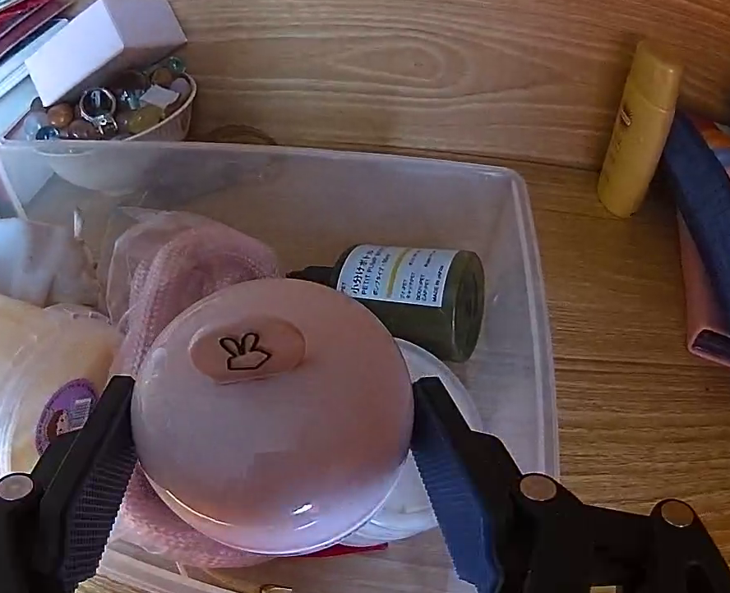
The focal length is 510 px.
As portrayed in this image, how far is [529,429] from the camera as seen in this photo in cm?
12.0

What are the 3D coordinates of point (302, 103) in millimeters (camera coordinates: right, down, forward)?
(-37, -123, 307)

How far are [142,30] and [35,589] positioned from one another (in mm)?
271

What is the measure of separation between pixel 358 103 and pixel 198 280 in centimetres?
19.7

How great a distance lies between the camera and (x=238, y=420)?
8.9cm

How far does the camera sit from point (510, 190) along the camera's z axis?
17.9 cm

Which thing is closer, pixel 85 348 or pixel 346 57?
pixel 85 348

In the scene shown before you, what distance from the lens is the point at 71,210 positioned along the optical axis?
0.707 ft

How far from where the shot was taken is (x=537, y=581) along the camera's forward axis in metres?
0.058

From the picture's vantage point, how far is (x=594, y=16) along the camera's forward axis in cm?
24.1

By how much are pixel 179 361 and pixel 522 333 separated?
94 millimetres

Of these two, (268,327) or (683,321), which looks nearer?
(268,327)

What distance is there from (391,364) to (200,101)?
0.899ft

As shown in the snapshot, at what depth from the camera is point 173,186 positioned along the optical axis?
202mm

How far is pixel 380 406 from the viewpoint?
0.096 meters

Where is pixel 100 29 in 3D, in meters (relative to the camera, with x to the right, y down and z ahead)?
(-0.131, -0.138, 0.208)
